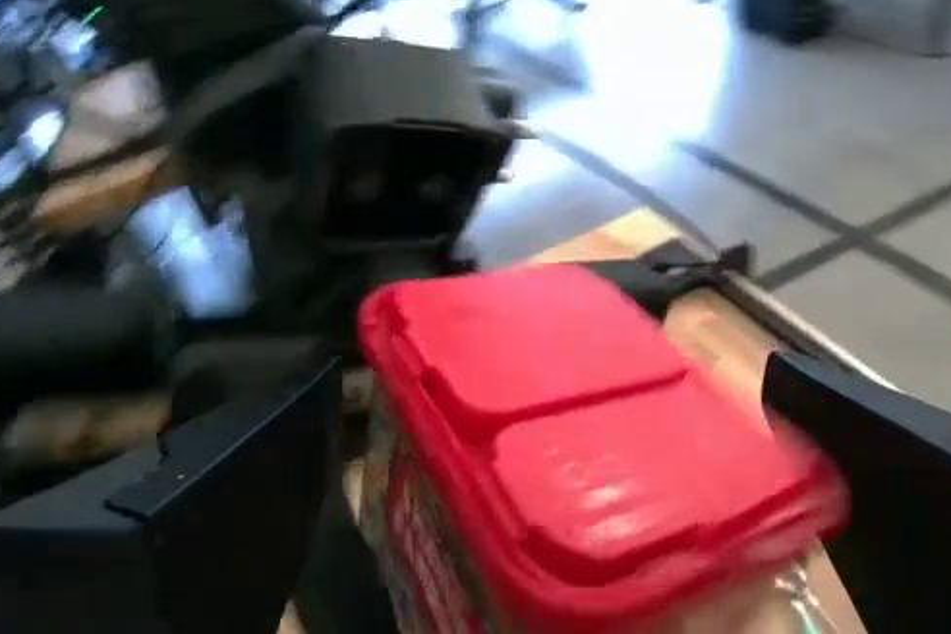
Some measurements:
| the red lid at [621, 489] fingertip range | 3.8 centimeters |
